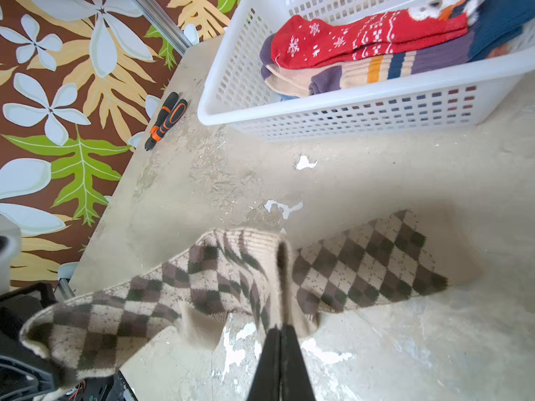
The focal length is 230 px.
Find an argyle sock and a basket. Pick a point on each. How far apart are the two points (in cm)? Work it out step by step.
Argyle sock: at (101, 334), depth ≈ 19.4 cm
Basket: at (451, 96), depth ≈ 18.5 cm
Gap across the image ≈ 33.6 cm
Depth gap = 19.4 − 18.5 = 0.9 cm
Total distance = √(gap across the image² + depth gap²) = √(33.6² + 0.9²) = 33.6 cm
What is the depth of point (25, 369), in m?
0.169
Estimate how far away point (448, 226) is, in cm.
21.4
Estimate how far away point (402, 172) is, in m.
0.253
